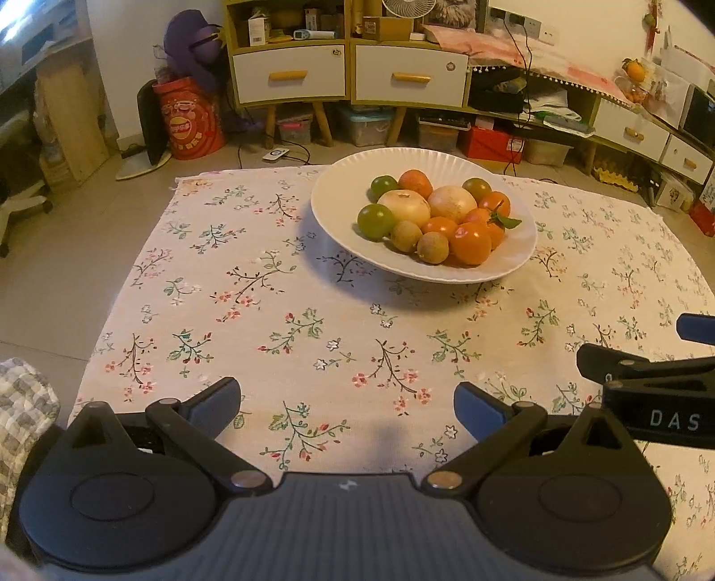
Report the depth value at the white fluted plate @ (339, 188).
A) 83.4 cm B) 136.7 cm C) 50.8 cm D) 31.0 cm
D

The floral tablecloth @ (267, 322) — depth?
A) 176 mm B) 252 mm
B

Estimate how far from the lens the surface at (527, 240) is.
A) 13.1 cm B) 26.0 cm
B

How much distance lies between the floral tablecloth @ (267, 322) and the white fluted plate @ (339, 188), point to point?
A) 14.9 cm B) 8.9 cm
A

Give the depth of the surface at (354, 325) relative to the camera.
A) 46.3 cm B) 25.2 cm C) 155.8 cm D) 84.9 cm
B

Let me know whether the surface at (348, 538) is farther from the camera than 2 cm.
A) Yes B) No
A

